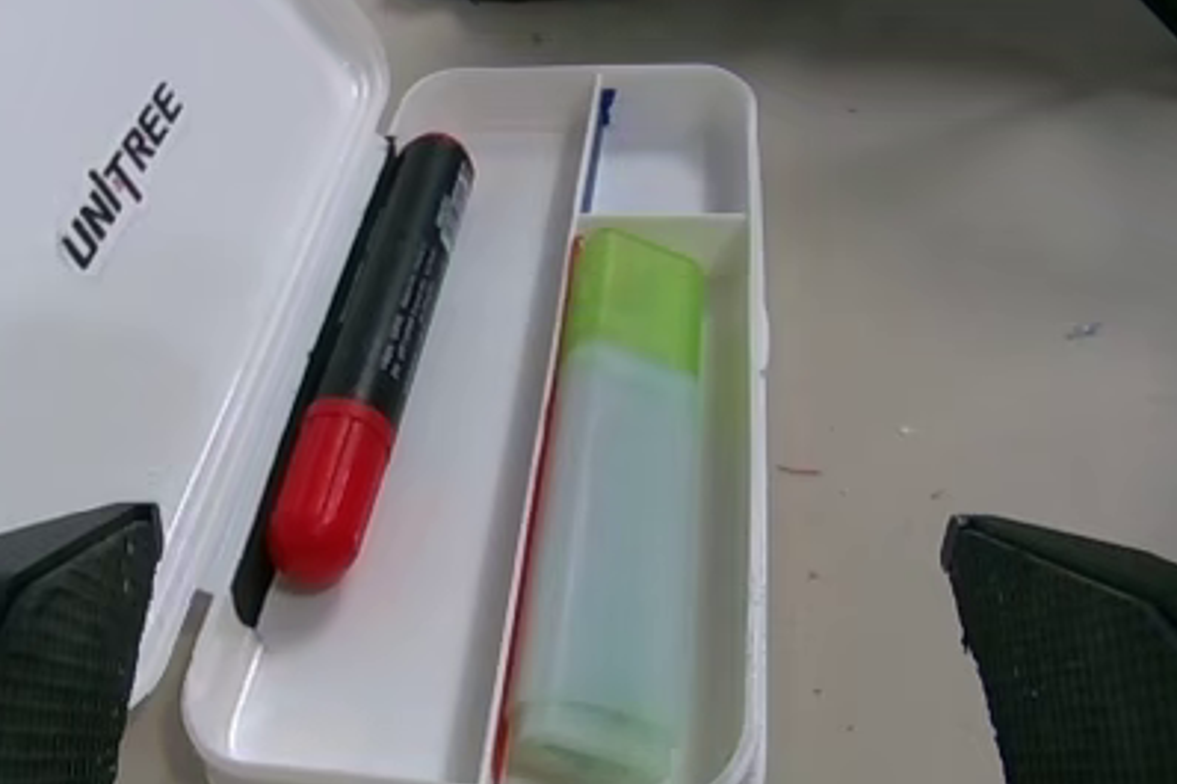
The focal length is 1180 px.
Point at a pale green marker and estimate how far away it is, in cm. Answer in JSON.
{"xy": [607, 664], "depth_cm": 17.0}
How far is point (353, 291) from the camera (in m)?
0.22
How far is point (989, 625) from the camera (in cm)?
9.8
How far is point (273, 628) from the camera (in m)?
0.19
